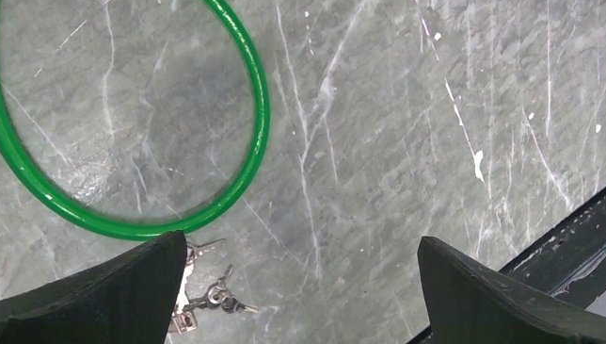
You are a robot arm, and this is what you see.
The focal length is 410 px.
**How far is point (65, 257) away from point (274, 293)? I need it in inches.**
Approximately 6.4 inches

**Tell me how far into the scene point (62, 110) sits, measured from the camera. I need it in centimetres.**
Approximately 28.6 centimetres

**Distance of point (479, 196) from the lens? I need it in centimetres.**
Approximately 41.3 centimetres

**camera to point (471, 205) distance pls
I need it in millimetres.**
Approximately 411 millimetres

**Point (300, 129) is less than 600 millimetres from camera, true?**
Yes

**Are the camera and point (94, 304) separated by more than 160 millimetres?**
No

